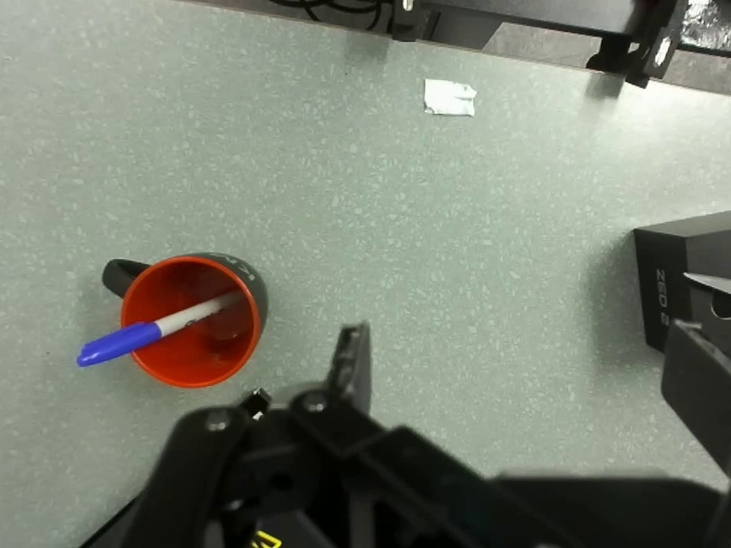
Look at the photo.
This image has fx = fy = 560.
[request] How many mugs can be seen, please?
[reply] One mug.
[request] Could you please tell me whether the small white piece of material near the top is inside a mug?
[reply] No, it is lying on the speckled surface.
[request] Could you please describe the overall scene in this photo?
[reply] The photo looks down at a pale grey-green speckled surface. A dark mug with an orange-red interior sits on the left with a blue-and-white marker in it, a small white piece of material lies near the top, and a black box marked "ZED 2" is at the right edge. Blurry dark parts, likely belonging to the gripper, fill much of the bottom.
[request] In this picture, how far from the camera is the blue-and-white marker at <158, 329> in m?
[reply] About 0.382 m.
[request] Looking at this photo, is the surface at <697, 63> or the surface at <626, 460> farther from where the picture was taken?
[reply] Probably the surface at <697, 63>.
